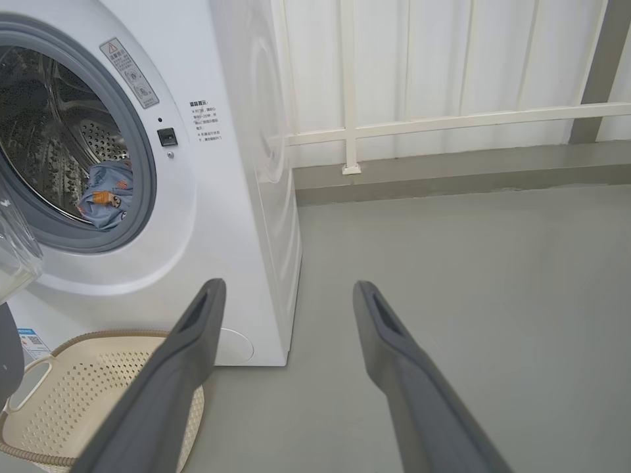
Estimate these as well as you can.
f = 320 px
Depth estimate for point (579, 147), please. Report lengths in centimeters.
The camera is 120.5 centimeters from point (579, 147).
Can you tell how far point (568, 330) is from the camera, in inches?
24.2 inches, roughly.
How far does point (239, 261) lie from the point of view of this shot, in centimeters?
Depth: 45.6 centimeters.
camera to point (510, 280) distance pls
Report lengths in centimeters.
It's about 74.5 centimeters away.
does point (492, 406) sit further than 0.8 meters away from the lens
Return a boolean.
False
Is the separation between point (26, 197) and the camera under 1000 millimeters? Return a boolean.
True
